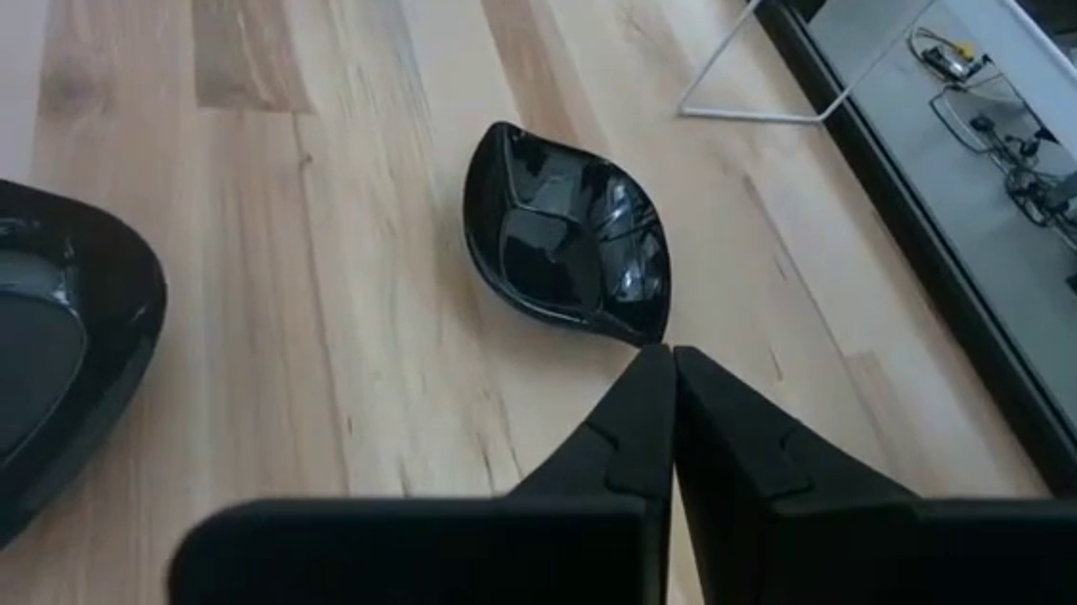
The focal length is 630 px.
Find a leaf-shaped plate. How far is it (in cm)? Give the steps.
Location: (571, 230)
Edges: (464, 199), (671, 274)
Apparent span = sqrt((671 - 464)^2 + (274 - 199)^2) = 220 px
Real span ≈ 8.5 cm
Distance from the camera = focal length * real span / apparent span = 630 * 8.5 / 220 = 24.3 cm
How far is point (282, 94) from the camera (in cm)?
25.0
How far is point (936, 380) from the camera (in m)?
0.328
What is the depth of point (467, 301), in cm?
23.5
